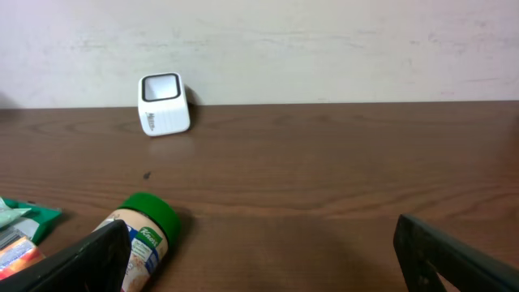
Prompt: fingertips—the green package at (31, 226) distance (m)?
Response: Roughly 0.333 m.

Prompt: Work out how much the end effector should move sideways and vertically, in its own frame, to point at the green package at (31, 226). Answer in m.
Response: Left by 0.259 m, down by 0.137 m.

